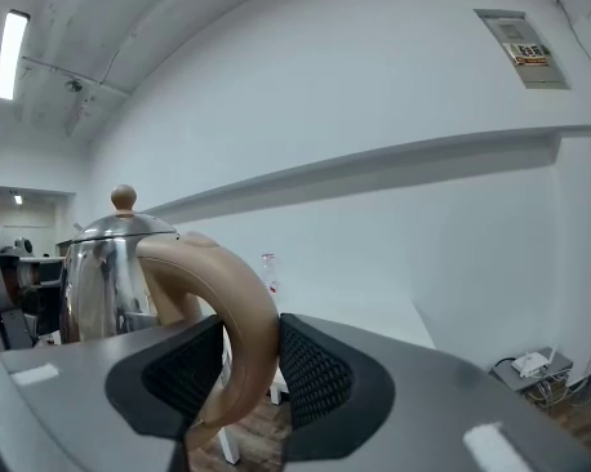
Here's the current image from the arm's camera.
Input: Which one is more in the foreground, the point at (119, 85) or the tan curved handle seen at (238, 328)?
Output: The tan curved handle seen at (238, 328)
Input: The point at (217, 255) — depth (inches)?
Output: Roughly 3.8 inches
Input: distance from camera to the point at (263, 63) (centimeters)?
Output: Roughly 60.5 centimeters
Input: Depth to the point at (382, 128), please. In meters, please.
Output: Roughly 0.550 meters
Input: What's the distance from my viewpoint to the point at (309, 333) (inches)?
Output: Roughly 3.4 inches
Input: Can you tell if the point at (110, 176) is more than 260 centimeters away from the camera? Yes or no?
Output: No
